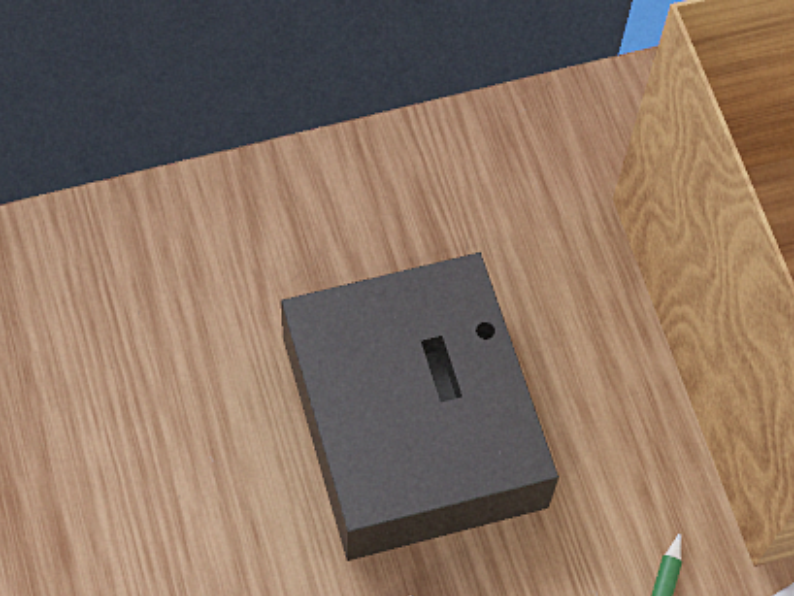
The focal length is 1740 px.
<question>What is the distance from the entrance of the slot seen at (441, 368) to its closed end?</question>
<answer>0.015 metres</answer>
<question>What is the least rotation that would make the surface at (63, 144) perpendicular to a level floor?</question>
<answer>0°</answer>
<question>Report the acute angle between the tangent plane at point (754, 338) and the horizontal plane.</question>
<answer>90°</answer>
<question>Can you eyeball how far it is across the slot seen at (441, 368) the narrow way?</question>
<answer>0.010 metres</answer>
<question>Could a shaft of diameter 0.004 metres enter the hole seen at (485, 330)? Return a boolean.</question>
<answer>true</answer>
